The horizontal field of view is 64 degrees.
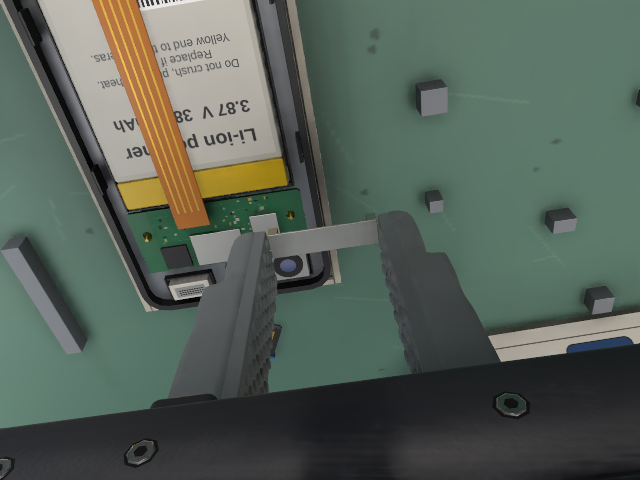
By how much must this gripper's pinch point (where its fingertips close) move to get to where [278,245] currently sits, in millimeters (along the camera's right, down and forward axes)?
(-15, -1, -4)

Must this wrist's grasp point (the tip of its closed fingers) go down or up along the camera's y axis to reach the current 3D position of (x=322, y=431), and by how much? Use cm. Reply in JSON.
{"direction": "down", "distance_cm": 2.3}

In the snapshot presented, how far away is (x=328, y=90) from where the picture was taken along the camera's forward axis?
19.0 centimetres

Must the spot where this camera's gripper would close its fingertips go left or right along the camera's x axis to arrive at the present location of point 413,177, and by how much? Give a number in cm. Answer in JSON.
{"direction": "right", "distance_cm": 3.7}

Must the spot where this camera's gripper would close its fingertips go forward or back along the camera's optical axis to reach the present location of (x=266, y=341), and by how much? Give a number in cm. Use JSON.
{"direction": "back", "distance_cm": 3.1}

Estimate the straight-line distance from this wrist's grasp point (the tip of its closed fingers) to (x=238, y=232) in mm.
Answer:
42

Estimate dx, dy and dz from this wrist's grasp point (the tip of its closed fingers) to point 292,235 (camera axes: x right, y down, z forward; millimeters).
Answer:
(-10, -4, -6)

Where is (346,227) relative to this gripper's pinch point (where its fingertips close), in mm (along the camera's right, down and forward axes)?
(6, -7, -7)

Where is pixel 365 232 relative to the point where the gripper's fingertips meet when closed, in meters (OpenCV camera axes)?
(0.012, -0.005, -0.005)

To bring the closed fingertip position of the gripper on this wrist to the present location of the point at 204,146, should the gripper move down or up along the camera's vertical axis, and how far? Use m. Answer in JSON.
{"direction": "up", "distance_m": 0.034}

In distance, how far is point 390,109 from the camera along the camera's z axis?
0.642 feet

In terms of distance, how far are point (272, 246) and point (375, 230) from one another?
0.032 m

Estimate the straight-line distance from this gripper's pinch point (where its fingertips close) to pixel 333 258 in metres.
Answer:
0.042

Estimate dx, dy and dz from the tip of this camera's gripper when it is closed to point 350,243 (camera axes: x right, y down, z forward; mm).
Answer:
(8, -2, -3)

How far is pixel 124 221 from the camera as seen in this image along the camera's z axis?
189 mm

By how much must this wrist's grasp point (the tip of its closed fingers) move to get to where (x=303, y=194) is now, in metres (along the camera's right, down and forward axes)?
(-0.008, -0.020, 0.022)

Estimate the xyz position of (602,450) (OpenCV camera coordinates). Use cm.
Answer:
(3.3, 2.5, 6.0)

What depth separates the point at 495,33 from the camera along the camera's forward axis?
0.182m
